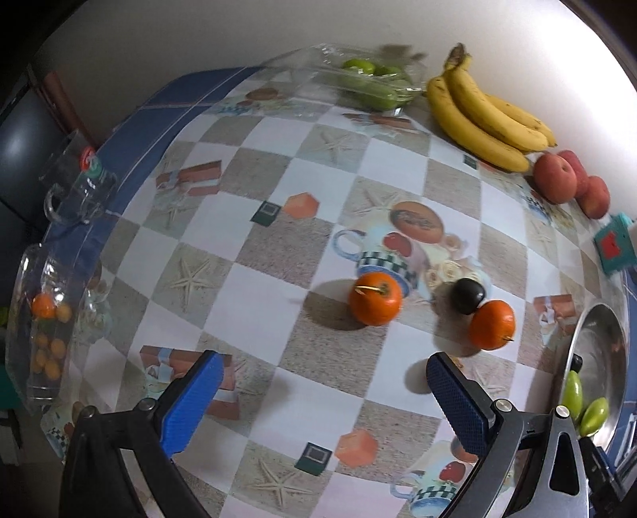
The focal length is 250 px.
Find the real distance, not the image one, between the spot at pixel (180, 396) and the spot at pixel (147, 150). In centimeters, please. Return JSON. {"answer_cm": 36.5}
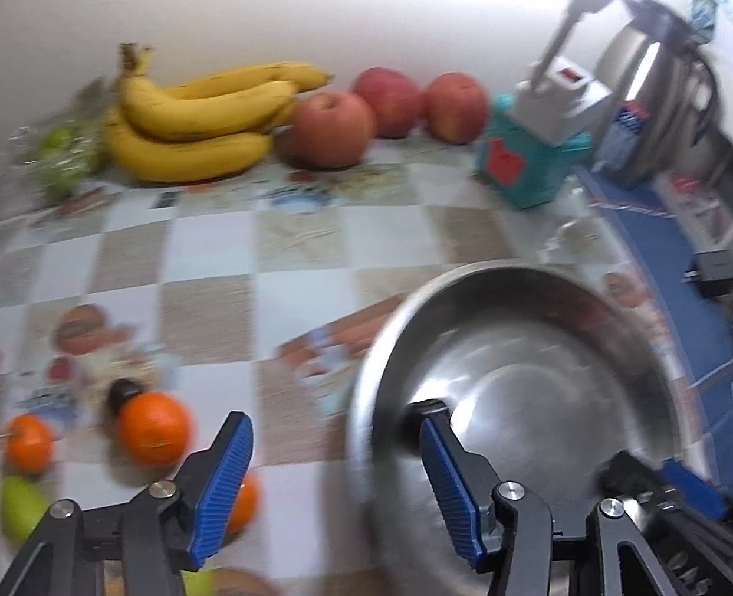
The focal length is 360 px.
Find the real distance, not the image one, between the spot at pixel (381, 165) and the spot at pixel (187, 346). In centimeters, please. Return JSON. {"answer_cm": 22.7}
